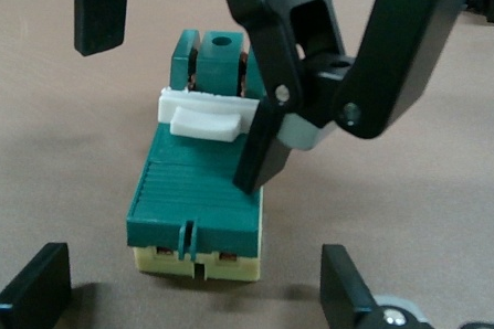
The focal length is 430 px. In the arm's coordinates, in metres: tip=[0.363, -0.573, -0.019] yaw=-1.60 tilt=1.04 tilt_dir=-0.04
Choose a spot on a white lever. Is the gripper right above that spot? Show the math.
White lever: pixel (205, 120)
Where the gripper would land: (195, 270)
Offset right in the image ≈ 0.005 m
Offset up in the image ≈ 0.021 m
Image right, in the arm's axes = (cos(yaw), sin(yaw)) = (cos(-1.60), sin(-1.60)) = (-0.029, -1.000)
Image up, in the arm's axes = (-sin(yaw), cos(yaw)) = (1.000, -0.029)
Move = offset right × image right + offset up × image up = 0.005 × (-0.029, -1.000) + 0.021 × (1.000, -0.029) = (0.021, -0.006) m
Target = tip + move = (0.363, -0.573) + (0.021, -0.006) = (0.384, -0.579) m
Length of the move = √(0.021² + (-0.006)²) = 0.022 m
Lined up (within 0.02 m)? 0.022 ≥ 0.02, so no
